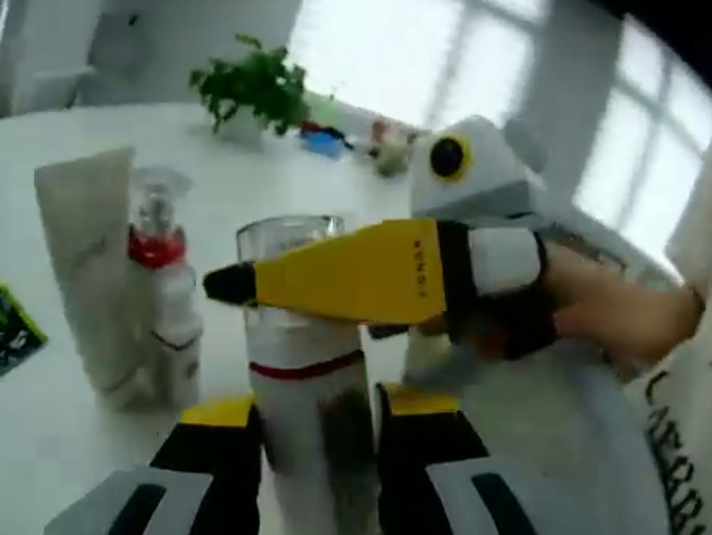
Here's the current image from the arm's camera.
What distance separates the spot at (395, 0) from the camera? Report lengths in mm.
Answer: 1786
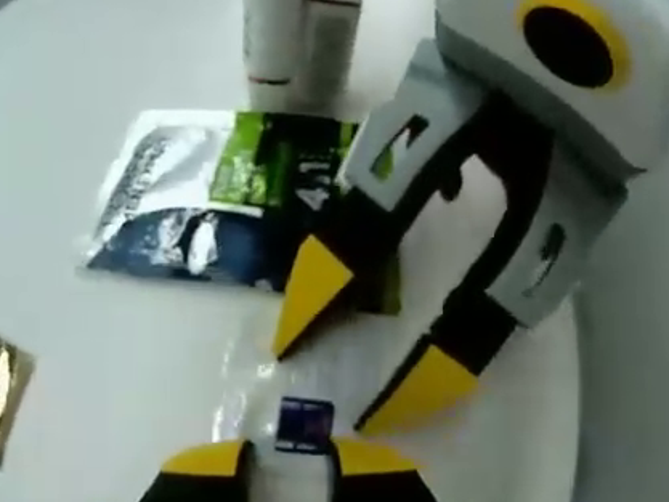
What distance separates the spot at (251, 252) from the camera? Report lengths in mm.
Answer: 148
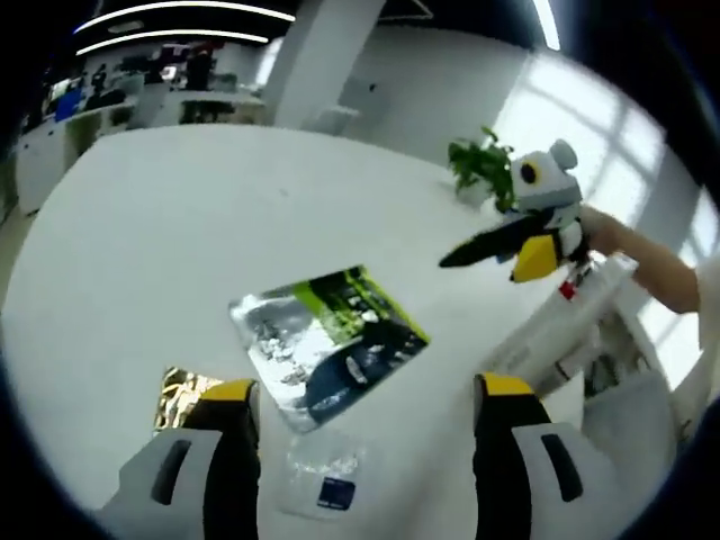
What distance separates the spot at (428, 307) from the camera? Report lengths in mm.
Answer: 277
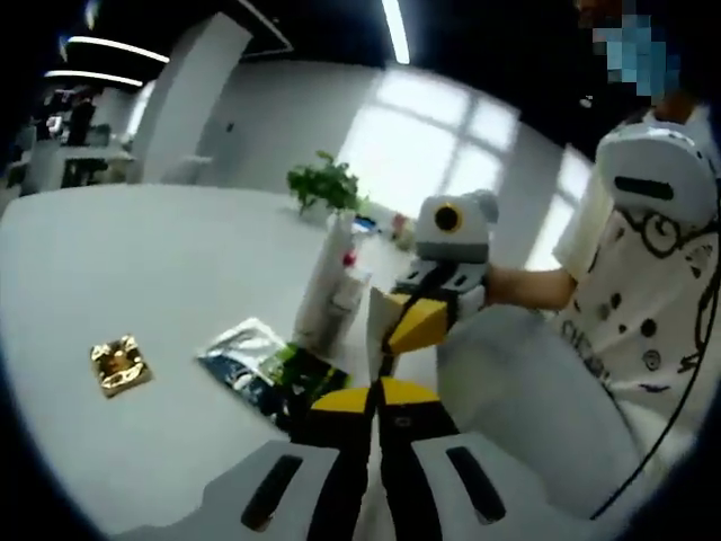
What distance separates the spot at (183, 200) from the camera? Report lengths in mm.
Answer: 640
